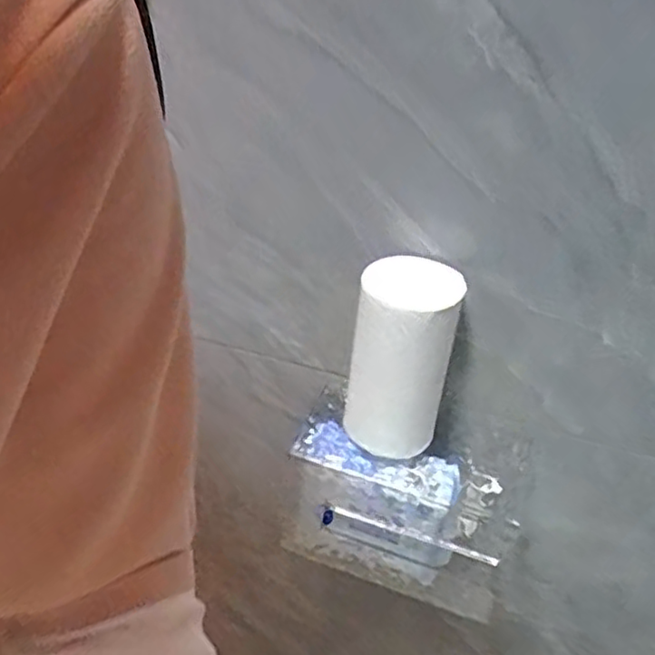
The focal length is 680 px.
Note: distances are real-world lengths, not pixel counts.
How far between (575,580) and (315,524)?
0.832 feet

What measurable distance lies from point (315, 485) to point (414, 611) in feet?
0.843

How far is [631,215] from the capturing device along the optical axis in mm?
402

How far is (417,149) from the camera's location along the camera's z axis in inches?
16.95

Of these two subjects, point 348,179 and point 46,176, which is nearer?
point 46,176

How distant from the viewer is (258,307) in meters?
0.524

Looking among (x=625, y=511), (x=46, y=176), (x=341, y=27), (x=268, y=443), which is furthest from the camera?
(x=268, y=443)

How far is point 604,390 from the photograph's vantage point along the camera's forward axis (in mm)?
491

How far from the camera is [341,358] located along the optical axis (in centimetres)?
53.8

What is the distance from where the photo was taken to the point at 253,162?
45.1 cm

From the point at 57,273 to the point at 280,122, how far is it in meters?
0.263

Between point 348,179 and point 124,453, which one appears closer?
point 124,453

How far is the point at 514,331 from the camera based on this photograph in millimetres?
482

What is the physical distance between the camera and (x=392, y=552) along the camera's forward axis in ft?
1.667

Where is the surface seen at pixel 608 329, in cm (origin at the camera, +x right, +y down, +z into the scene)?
(19.1, 0.2, 46.4)

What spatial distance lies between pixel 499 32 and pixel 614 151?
0.091 metres

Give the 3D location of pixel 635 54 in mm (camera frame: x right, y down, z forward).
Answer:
(154, -136, 340)

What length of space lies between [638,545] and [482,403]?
200mm

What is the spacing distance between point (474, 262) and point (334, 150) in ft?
0.397

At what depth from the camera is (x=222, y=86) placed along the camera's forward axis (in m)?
0.423

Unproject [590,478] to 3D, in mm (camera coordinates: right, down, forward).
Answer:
(207, 119, 537)

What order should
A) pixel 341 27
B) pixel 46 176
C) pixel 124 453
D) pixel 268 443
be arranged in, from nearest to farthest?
1. pixel 46 176
2. pixel 124 453
3. pixel 341 27
4. pixel 268 443

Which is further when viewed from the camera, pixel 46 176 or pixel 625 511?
pixel 625 511
